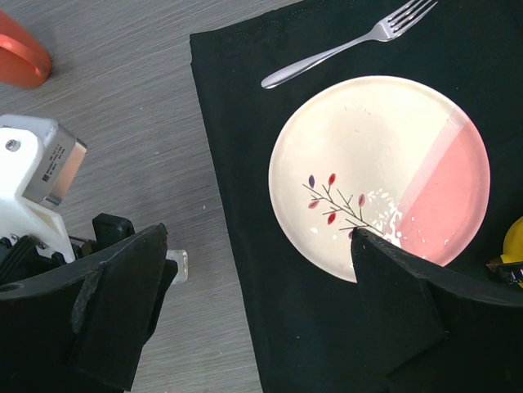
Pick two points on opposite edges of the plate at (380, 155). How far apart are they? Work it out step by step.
Real span ≈ 20.8 cm
Edges: (271, 195), (486, 156)
Apparent span = √((486 - 271)² + (195 - 156)²) = 219 px
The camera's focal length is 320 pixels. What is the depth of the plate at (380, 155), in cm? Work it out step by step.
Depth = focal length × real span / apparent span = 320 × 20.8 / 219 = 30.4 cm
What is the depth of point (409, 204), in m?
0.310
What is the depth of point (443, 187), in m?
0.306
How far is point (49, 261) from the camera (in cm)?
18.2
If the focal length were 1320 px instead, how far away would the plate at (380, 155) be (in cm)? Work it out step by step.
Depth = focal length × real span / apparent span = 1320 × 20.8 / 219 = 125.4 cm
